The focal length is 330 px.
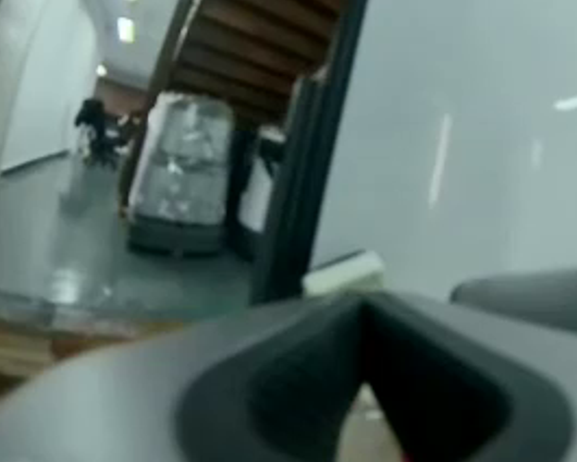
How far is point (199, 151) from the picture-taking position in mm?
2217

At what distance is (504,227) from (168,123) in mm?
2239

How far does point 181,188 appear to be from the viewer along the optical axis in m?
2.213

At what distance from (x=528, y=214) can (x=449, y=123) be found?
0.134 m

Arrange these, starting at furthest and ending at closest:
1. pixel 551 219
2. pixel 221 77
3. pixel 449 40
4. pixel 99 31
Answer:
pixel 99 31 > pixel 221 77 > pixel 551 219 > pixel 449 40

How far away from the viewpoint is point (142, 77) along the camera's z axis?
4170 millimetres

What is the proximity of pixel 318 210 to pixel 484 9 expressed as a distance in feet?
0.797

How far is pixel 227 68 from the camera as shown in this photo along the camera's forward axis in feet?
8.560

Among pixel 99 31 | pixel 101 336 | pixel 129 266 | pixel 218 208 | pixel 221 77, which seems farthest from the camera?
pixel 99 31

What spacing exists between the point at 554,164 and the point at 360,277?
24.6cm

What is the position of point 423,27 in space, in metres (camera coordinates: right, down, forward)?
(0.107, -0.162, 0.214)

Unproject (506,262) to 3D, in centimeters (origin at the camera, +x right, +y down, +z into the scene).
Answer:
(20.3, 4.1, 27.8)

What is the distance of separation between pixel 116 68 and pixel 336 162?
505.2 cm

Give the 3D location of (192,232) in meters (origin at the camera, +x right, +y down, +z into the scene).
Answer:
(-0.628, 0.020, 2.225)

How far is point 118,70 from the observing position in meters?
4.122

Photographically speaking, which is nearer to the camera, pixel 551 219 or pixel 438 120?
pixel 438 120

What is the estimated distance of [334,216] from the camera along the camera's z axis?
0.770 feet

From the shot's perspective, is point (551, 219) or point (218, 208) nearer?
point (551, 219)

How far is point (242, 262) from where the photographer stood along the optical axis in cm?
230.4

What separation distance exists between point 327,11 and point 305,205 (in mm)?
2591

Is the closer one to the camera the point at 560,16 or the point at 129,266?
the point at 560,16

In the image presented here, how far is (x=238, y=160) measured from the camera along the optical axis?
2353 mm

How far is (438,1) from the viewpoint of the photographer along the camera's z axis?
211 mm
